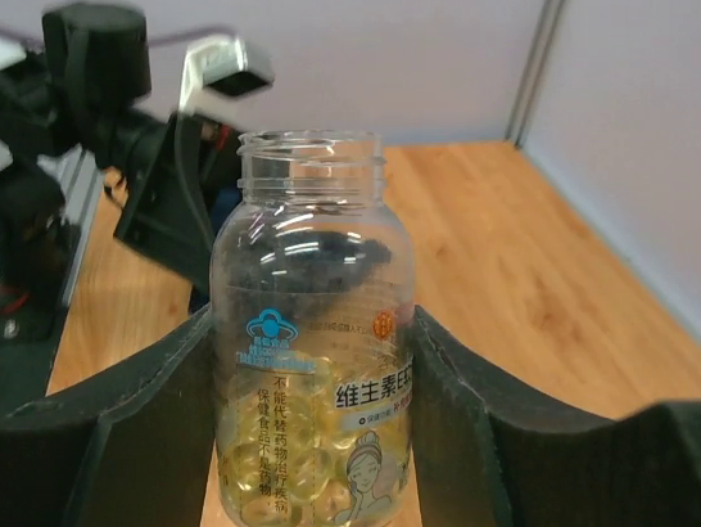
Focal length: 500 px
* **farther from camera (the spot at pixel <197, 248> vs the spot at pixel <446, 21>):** spot at pixel <446, 21>
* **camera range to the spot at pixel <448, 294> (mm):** 619
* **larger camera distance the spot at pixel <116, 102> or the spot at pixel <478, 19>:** spot at pixel <478, 19>
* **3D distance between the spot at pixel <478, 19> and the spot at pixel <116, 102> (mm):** 664
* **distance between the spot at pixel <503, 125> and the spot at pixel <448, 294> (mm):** 478
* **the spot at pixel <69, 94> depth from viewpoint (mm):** 335
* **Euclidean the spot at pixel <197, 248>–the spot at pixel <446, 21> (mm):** 656
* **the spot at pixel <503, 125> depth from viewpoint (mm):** 948
